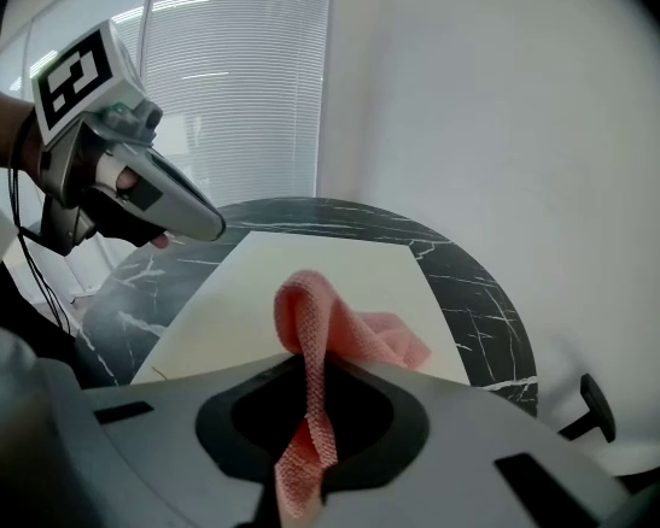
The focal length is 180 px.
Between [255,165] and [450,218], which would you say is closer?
[450,218]

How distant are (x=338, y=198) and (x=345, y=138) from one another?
1.404 feet

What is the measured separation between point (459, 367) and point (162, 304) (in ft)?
1.12

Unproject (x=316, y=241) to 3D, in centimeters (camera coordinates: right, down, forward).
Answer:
(-1.8, -3.1, 24.7)

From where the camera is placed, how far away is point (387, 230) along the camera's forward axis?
1.481ft

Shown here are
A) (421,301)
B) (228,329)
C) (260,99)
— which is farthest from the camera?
(260,99)

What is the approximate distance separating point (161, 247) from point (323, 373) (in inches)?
7.11

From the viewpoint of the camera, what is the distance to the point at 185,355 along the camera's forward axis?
10.2 centimetres

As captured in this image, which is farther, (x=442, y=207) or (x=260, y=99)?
(x=260, y=99)

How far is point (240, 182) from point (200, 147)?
0.33 metres

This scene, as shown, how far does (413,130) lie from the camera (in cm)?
72.0

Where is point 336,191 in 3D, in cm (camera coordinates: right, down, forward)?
(4.7, -53.5, 127.9)

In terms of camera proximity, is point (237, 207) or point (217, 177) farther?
point (217, 177)

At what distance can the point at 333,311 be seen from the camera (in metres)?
0.10

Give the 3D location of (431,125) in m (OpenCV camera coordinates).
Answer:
(0.448, -0.598, 0.627)

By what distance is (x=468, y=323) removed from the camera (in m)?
0.22

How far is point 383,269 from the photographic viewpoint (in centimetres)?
20.6

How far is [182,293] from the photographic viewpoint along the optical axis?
21.7 centimetres

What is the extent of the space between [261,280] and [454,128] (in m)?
0.86

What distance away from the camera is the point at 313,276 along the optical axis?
0.339ft

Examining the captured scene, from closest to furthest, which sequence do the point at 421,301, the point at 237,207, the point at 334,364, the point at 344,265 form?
the point at 334,364 < the point at 421,301 < the point at 344,265 < the point at 237,207

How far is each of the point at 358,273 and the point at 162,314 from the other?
26.0 cm

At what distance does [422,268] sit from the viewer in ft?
1.07
